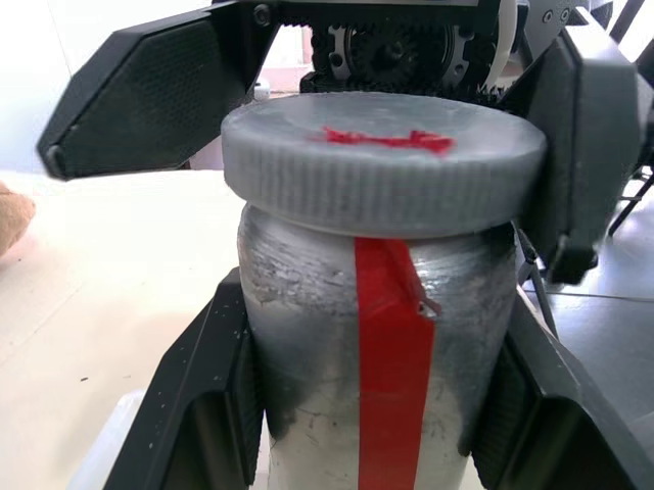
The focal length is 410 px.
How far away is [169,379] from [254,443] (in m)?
0.022

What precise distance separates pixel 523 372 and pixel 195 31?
0.084 metres

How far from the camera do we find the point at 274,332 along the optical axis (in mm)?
62

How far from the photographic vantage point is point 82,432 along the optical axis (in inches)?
8.70

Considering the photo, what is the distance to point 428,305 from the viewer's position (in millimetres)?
55

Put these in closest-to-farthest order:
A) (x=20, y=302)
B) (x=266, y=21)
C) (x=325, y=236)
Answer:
(x=325, y=236)
(x=266, y=21)
(x=20, y=302)

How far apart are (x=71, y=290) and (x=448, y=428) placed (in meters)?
0.375

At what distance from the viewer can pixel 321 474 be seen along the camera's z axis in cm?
6.9

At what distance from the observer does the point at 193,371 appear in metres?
0.060

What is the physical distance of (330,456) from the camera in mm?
66

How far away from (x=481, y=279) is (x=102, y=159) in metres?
0.064

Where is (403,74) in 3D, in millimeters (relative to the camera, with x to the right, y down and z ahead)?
(22, -49, 113)

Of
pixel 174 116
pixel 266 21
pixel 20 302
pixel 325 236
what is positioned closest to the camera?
pixel 325 236

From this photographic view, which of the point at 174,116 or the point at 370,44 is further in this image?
the point at 370,44

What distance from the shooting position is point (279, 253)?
2.27 inches

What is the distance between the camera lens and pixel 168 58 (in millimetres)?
73

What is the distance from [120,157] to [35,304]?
0.342m

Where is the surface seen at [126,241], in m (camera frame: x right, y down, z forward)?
(-0.213, -0.005, 0.430)

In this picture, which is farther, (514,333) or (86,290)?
(86,290)

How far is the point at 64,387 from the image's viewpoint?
0.826 ft

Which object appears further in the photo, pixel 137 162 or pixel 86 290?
pixel 86 290

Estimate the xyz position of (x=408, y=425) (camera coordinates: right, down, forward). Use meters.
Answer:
(0.013, 0.028, 0.061)

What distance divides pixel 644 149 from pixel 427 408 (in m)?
0.052
